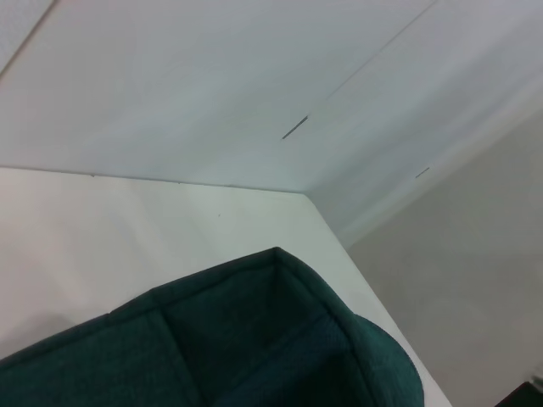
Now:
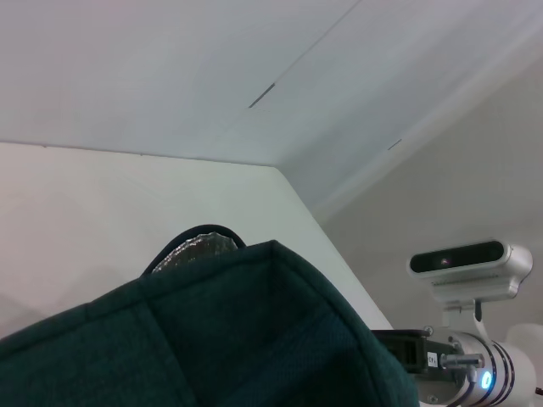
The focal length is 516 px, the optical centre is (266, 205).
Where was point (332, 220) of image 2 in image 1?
[357, 244]
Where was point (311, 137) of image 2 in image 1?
[340, 166]
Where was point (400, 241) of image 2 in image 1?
[426, 268]
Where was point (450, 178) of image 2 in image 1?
[478, 207]
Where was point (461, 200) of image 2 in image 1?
[489, 229]
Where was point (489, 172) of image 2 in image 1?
[518, 202]
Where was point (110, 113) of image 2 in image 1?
[154, 145]
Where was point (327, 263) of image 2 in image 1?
[353, 290]
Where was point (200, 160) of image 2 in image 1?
[233, 187]
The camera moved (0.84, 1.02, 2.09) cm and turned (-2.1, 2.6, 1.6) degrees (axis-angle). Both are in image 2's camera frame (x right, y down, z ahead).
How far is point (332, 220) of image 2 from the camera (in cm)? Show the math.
Match in image 1: (357, 244)
Lens distortion: small
Without the rotation = (357, 244) rotated by (2.1, -2.6, -1.6) degrees = (334, 223)
Disparity in y = 223 - 220 = 3 px, too small to triangulate
Depth ≈ 160.9 cm
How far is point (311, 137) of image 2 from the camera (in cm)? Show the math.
Match in image 1: (340, 166)
Lens distortion: small
Without the rotation = (340, 166) rotated by (2.1, -2.6, -1.6) degrees = (315, 145)
Disparity in y = 145 - 137 = 8 px, too small to triangulate
Depth ≈ 86.5 cm
